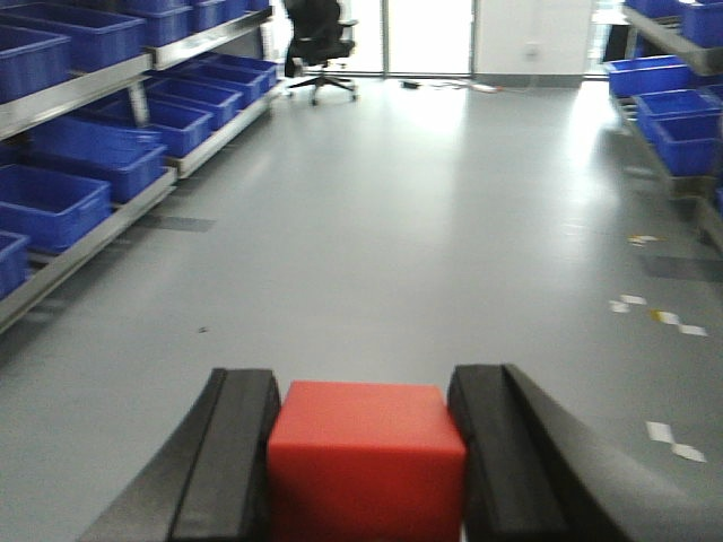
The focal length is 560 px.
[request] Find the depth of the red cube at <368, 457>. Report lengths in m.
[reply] 0.10
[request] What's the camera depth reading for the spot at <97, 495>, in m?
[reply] 1.35
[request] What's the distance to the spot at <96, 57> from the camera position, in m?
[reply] 2.05
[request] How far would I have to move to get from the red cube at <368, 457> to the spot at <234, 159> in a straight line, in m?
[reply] 3.42
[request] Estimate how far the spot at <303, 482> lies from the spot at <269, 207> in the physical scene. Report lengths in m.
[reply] 2.71
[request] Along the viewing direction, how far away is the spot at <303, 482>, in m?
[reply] 0.10
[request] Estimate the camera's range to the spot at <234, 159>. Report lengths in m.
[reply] 3.38
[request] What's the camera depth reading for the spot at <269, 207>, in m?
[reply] 2.76
